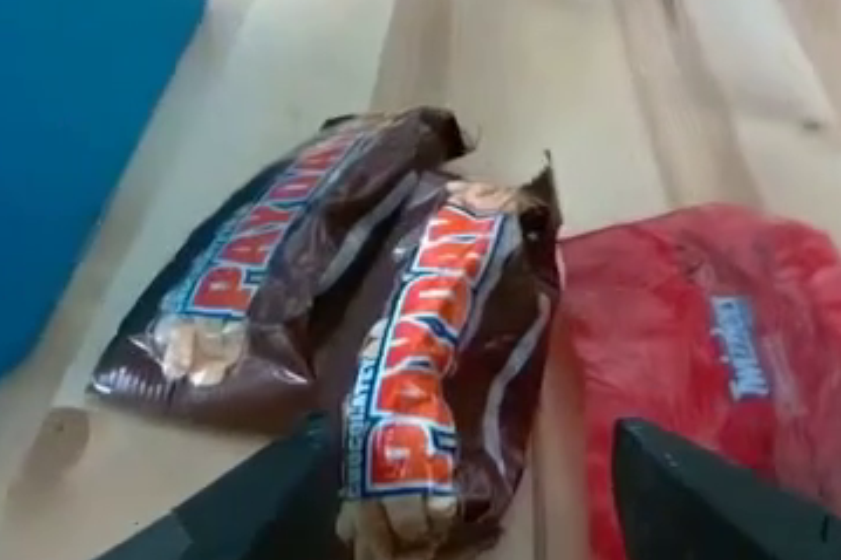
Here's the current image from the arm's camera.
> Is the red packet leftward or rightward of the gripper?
Right
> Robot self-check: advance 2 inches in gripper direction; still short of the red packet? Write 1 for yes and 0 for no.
0
